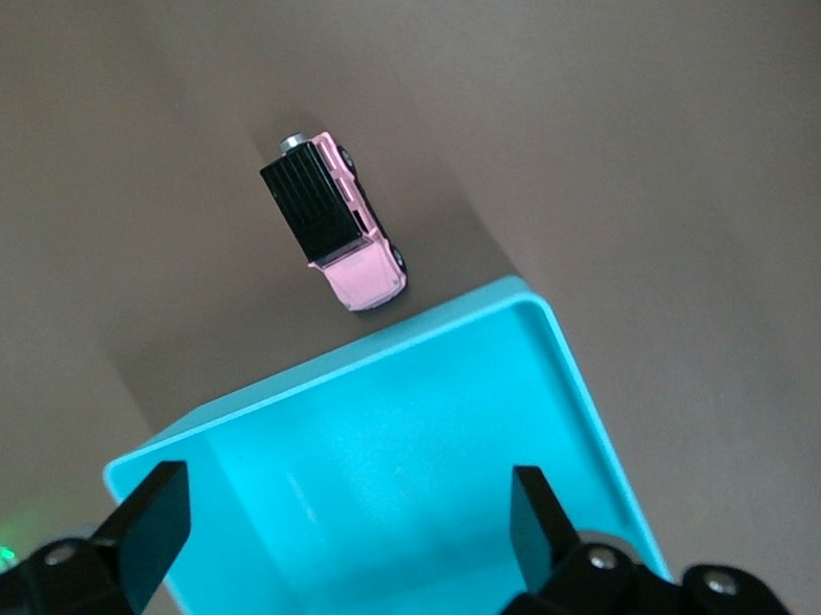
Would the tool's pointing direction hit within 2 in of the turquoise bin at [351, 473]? nope
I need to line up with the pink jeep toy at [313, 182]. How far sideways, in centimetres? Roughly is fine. 4 cm left
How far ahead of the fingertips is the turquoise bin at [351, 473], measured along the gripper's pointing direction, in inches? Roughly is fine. about 11 in
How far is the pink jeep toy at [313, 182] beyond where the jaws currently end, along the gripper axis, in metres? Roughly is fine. about 0.21 m
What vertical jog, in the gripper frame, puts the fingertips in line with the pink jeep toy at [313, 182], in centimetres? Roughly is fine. 10 cm up
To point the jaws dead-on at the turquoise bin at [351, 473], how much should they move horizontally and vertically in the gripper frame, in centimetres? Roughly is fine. 2 cm left / 13 cm down
